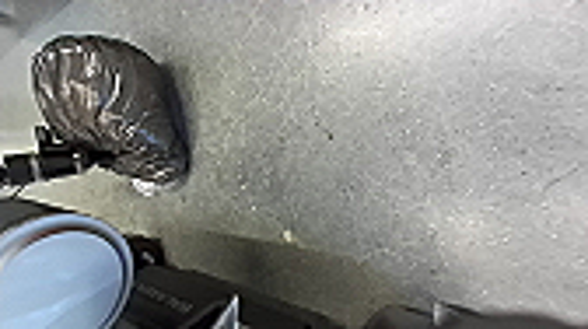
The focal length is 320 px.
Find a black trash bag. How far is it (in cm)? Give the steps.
Pixel: (99, 85)
Endpoints: (83, 36), (130, 176)
Size in pixels = √((130 - 83)² + (176 - 36)²) = 148 px
Real size ≈ 24.6 cm
Depth = focal length × real size / size in pixels = 320 × 24.6 / 148 = 53.2 cm
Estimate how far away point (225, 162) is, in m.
0.559
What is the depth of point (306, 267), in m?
0.481
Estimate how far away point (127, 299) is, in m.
0.409
